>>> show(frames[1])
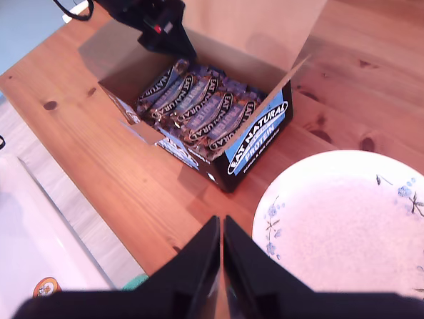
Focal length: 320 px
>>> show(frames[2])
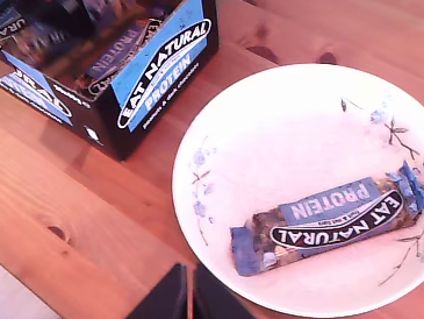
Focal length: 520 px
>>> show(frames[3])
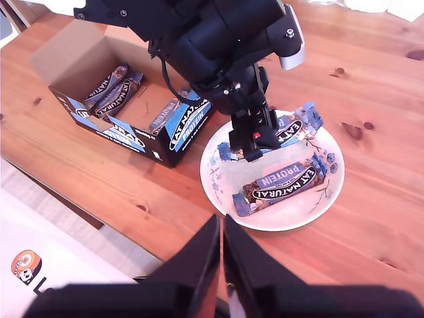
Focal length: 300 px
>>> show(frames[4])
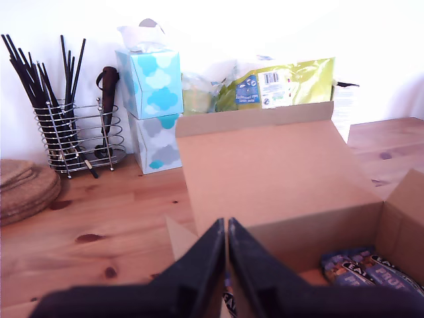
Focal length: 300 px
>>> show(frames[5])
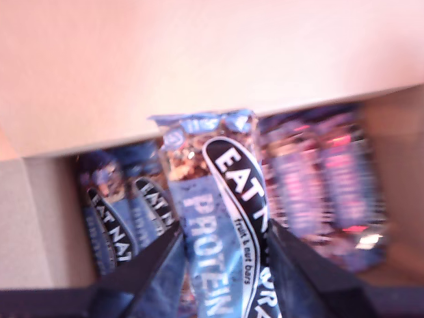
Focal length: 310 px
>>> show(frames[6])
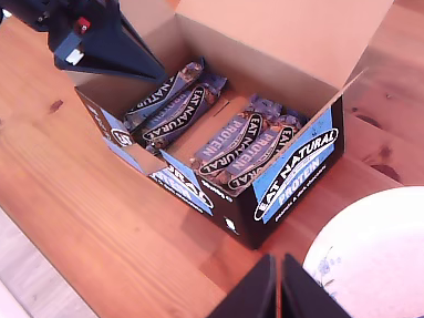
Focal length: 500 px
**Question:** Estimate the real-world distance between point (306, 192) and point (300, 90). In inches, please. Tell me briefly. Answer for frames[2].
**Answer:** About 3 inches, straight-line.

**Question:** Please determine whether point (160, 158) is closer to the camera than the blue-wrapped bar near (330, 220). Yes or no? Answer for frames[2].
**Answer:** no

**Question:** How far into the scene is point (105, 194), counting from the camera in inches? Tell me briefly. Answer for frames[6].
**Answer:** About 21 inches from the camera.

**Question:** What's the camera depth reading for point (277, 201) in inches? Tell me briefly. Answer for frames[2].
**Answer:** Roughly 15 inches from the viewpoint.

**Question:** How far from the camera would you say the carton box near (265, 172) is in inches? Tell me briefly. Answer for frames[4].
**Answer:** The carton box near (265, 172) sits about 14 inches away.

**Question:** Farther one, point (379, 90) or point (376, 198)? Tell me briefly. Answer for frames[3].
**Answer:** Probably point (379, 90).

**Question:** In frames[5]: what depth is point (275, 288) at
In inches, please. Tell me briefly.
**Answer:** Looks like 4 inches.

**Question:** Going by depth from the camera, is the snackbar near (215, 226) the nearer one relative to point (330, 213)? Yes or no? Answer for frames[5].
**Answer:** yes

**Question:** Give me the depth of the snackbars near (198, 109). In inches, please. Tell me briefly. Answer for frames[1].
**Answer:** 19 inches or so.

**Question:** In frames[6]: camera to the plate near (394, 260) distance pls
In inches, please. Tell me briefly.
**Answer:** Roughly 16 inches.

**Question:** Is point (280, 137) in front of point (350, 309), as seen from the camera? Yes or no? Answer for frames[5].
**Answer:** no

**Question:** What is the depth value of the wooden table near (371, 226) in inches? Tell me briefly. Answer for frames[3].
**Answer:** Maybe 15 inches.

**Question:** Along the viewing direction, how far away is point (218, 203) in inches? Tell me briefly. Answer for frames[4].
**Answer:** I'd estimate 13 inches.

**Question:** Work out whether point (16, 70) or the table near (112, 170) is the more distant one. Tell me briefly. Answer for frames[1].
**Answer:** It would be point (16, 70).

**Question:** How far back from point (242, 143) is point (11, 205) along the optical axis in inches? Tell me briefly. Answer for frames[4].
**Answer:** My estimate is 3 inches.

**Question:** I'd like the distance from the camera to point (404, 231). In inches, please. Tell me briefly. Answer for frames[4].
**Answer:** Roughly 13 inches from the viewpoint.

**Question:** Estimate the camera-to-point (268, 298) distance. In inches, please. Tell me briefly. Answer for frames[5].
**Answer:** It's 5 inches away.

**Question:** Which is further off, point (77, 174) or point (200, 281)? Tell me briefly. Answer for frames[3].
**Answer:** Point (77, 174) sits farther back.

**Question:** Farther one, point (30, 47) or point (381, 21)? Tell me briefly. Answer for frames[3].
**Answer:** Point (30, 47) sits farther back.

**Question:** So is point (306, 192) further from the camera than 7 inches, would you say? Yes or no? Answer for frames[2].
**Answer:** yes

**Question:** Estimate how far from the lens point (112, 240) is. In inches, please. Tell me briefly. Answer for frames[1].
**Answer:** Roughly 49 inches.

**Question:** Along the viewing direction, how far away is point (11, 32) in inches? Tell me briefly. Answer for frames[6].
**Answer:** Somewhere near 31 inches.

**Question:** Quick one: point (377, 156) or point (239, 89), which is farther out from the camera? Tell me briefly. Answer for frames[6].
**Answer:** Probably point (239, 89).

